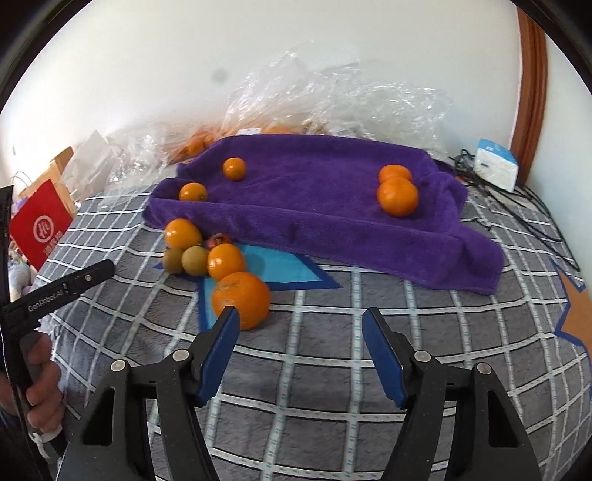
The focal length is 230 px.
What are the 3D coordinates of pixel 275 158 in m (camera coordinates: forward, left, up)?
(0.332, 0.038, 0.145)

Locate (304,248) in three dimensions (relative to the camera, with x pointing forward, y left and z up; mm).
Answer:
(191, -3, 3)

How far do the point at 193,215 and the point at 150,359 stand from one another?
5.42 inches

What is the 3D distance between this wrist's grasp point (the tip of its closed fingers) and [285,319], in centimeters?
3.1

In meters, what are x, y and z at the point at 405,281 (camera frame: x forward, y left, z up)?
(0.169, -0.084, -0.024)

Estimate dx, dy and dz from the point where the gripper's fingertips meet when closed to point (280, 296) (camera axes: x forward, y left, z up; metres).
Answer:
(0.040, 0.016, 0.002)

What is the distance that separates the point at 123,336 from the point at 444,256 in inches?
10.49

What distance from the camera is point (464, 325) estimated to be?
13.4 cm

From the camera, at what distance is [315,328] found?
0.149 metres

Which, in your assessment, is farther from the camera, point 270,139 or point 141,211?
point 270,139

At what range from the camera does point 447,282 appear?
0.513 feet

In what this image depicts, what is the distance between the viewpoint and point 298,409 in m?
0.109

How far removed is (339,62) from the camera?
1.077 feet

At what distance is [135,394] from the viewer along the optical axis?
5.4 centimetres

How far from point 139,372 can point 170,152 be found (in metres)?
0.367

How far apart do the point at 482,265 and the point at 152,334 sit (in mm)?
272

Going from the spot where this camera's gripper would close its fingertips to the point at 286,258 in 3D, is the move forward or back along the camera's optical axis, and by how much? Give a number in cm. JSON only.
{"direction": "forward", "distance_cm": 6.6}

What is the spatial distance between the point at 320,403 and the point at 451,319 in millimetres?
112

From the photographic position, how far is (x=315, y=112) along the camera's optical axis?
0.373 metres

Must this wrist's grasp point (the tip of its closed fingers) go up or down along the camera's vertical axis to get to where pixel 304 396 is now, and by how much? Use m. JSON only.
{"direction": "down", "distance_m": 0.049}

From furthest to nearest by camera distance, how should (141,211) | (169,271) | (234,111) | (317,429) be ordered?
(234,111) → (141,211) → (169,271) → (317,429)

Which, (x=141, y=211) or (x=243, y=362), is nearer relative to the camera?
(x=243, y=362)

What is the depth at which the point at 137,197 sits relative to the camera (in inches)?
11.44

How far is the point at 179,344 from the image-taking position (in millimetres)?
137

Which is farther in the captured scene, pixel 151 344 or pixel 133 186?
pixel 133 186

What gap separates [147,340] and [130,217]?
0.218 m

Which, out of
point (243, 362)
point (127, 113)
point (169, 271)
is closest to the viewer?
point (243, 362)
